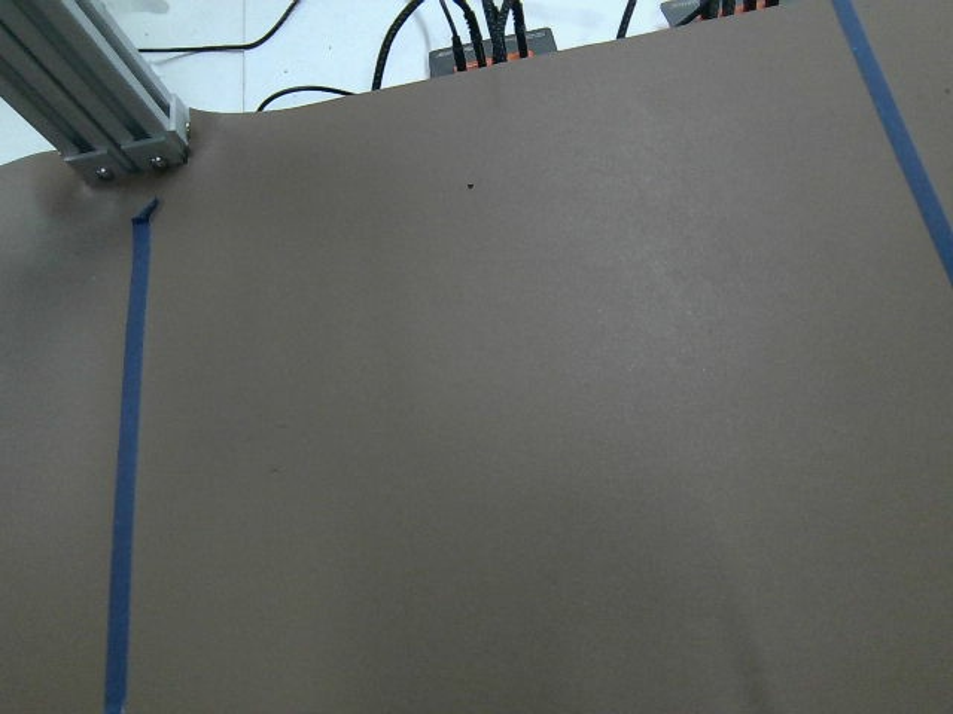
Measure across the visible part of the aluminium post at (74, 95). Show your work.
Real span ≈ 6.9 cm
Endpoints: (34, 129), (134, 47)
Span in the image = √((134 − 34)² + (129 − 47)²) = 129 px
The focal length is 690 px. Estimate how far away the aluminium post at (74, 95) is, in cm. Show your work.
Depth = focal length × real span ÷ span in the image = 690 × 6.9 ÷ 129 = 36.9 cm
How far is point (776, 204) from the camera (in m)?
0.338
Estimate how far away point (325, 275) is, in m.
0.359
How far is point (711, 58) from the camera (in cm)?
37.6
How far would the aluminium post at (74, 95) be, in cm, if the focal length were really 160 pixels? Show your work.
Depth = focal length × real span ÷ span in the image = 160 × 6.9 ÷ 129 = 8.6 cm
